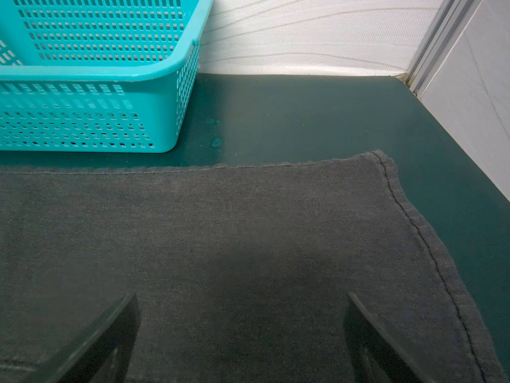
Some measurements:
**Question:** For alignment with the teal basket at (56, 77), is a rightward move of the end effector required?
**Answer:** No.

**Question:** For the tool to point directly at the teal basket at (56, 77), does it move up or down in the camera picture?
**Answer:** Up.

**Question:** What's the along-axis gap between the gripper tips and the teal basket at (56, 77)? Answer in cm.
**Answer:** About 11.0 centimetres.

